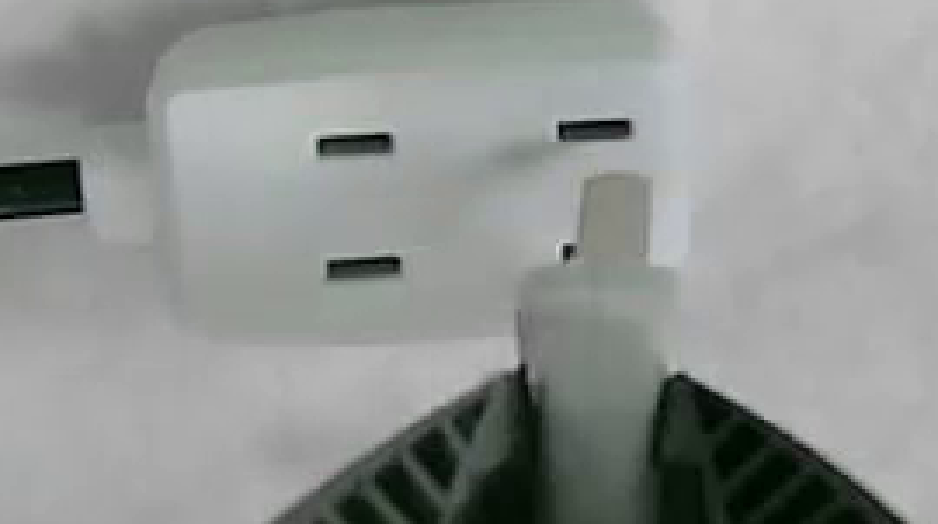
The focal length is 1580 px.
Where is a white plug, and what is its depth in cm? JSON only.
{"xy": [342, 175], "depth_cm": 14.9}
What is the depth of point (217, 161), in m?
0.147
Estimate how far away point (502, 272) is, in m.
0.156
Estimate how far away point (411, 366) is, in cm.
17.1
